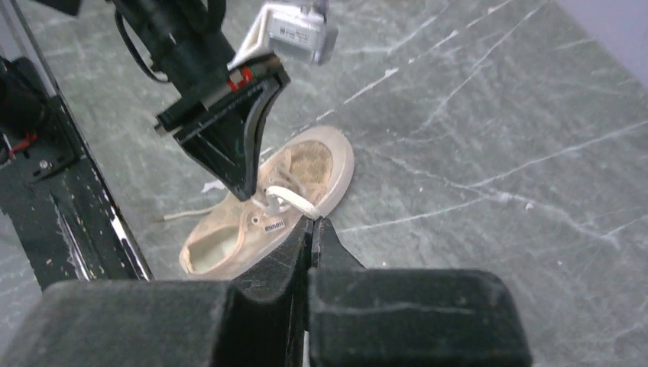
Query: Work out which of point (309, 108) and point (117, 298) is closer to the camera. Answer in a sentence.
Result: Point (117, 298) sits closer.
Query: distance from camera to point (629, 87)? Report lengths in mm. Answer in a sentence.
Result: It's about 470 mm away.
Query: point (464, 37) further than 320 mm from cam
True or false?
Result: True
